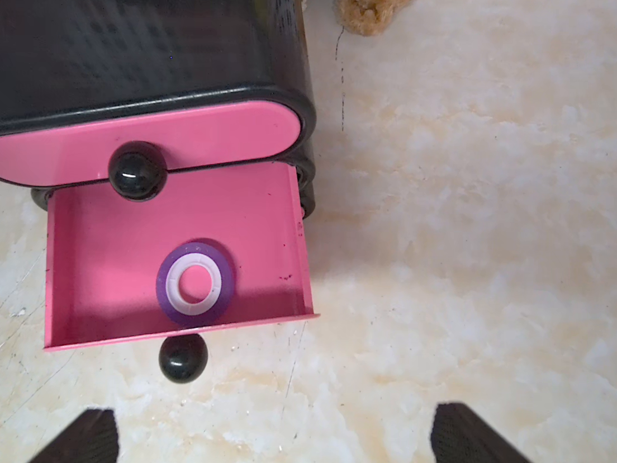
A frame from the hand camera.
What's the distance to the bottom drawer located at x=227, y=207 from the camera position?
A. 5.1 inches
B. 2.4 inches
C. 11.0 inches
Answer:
C.
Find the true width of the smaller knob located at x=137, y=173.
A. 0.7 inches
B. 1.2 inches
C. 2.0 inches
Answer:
B.
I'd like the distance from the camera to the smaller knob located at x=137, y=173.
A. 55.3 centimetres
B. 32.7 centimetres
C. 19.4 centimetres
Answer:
C.
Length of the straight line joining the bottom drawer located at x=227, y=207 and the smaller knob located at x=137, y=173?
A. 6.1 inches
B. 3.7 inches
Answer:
B.
